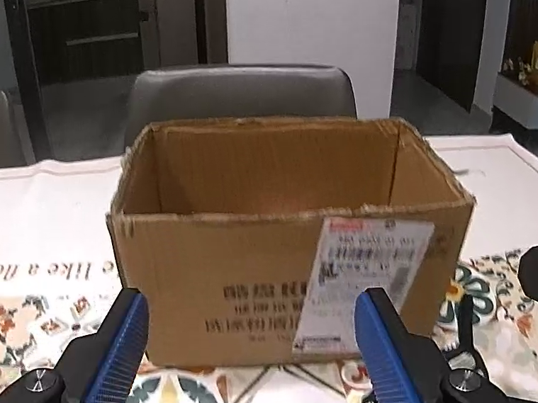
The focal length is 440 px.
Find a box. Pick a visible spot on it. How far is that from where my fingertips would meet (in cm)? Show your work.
Where the fingertips would meet: pixel (250, 299), depth ~ 13.1 cm
Box: pixel (293, 243), depth ~ 25.7 cm
Ahead = object depth - fingertip depth = 25.7 - 13.1 = 12.6 cm
Right of the fingertips ~ 2.5 cm
Down from the fingertips ~ -0.1 cm
Straight-line distance = sqrt(ahead**2 + right**2 + down**2) = sqrt(12.6**2 + 2.5**2 + (-0.1)**2) = 12.8 cm
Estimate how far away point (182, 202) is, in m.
0.407
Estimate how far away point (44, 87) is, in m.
3.145
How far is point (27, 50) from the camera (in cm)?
137.9
